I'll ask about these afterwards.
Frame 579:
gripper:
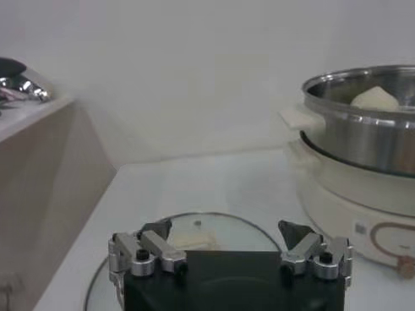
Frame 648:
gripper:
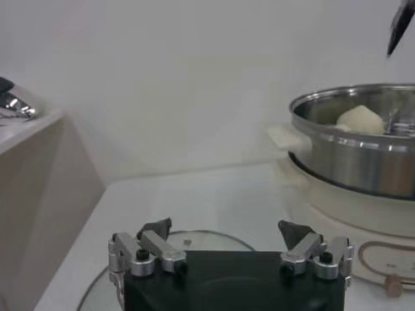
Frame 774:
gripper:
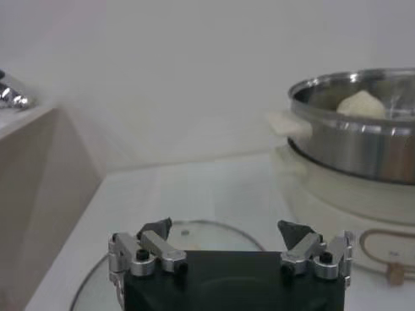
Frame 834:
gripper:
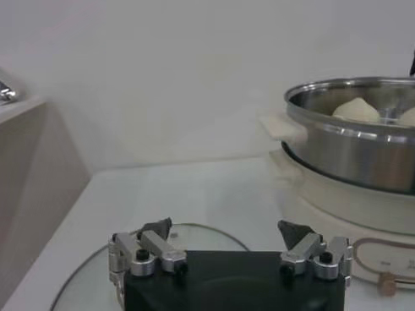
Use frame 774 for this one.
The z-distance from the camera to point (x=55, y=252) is 836 mm.
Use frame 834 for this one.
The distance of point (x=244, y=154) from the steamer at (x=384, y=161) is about 447 mm.
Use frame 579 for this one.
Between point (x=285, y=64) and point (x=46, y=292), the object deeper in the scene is point (x=285, y=64).
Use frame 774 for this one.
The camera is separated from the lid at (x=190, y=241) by 454 mm.
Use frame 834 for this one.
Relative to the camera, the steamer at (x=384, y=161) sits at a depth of 279 mm.
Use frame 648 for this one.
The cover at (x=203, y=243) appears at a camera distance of 476 mm.
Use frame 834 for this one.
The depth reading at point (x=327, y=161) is 324 mm.
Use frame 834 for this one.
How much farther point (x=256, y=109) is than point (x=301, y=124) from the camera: 323 mm.
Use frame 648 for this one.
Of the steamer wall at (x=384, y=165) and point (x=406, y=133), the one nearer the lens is the steamer wall at (x=384, y=165).
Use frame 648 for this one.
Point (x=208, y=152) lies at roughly 725 mm from the camera.
